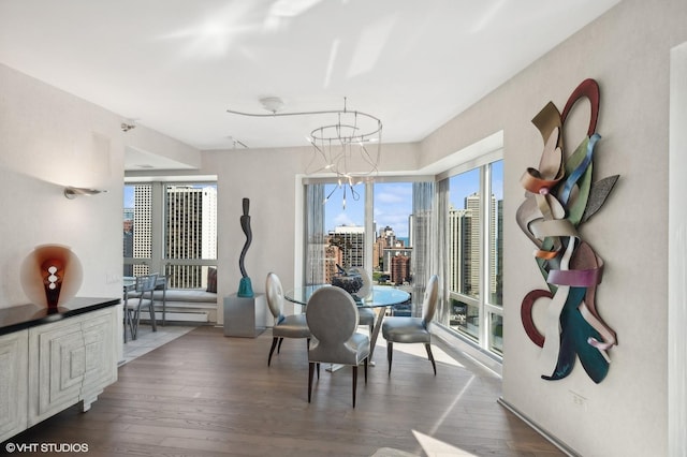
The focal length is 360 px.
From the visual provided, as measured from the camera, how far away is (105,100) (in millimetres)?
3473

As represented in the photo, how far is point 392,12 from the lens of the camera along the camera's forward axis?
6.72 ft

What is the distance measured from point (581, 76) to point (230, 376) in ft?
12.5

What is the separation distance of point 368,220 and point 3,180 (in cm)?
421

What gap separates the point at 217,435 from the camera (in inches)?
101

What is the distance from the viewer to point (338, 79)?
117 inches

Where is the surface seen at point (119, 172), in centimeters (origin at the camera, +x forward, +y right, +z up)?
(393, -242, 61)

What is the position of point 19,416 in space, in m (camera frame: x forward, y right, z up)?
(2.31, -2.06, -1.20)

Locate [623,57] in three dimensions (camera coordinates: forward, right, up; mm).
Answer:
(1946, 1496, 916)

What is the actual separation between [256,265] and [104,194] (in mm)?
2288

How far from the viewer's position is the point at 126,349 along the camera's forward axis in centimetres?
451

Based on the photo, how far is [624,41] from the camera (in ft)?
6.36

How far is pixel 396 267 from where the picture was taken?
5.77m

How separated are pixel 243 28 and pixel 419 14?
1.05 meters

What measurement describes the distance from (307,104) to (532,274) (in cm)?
249

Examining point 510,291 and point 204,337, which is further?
point 204,337

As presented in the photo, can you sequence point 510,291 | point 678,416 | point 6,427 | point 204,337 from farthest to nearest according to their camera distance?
1. point 204,337
2. point 510,291
3. point 6,427
4. point 678,416

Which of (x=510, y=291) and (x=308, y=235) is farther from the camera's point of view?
(x=308, y=235)

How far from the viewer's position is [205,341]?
482cm

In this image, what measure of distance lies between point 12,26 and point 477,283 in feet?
15.4

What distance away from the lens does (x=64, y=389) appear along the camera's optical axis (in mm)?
2625

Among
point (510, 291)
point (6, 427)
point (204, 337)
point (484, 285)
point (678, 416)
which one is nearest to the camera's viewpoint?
point (678, 416)

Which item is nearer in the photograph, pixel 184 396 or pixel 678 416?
pixel 678 416
